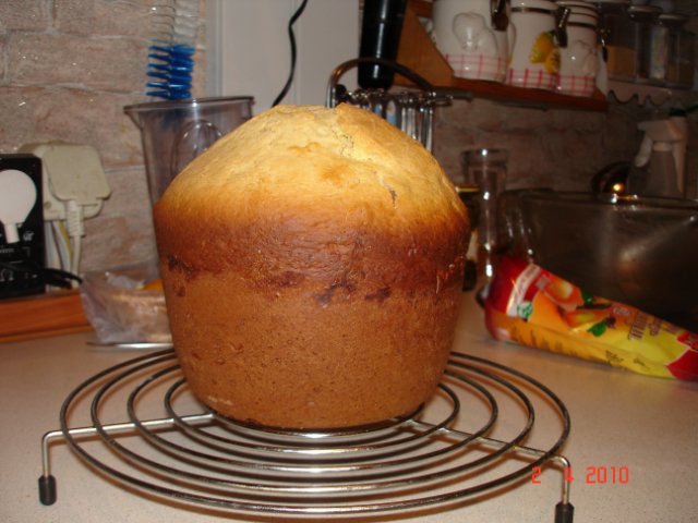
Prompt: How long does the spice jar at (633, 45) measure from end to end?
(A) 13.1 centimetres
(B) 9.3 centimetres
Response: B

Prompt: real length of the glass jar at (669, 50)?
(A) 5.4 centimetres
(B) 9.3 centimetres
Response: B

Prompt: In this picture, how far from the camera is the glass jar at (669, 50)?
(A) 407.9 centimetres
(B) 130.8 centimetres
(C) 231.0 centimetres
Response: B

